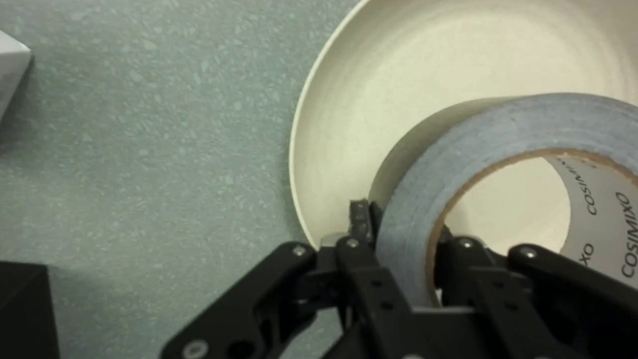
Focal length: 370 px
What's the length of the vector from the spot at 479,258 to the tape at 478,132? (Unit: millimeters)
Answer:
41
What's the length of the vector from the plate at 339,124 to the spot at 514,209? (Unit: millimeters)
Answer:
147
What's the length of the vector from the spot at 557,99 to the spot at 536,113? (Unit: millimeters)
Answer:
8
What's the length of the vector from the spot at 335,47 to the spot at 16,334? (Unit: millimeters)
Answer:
285
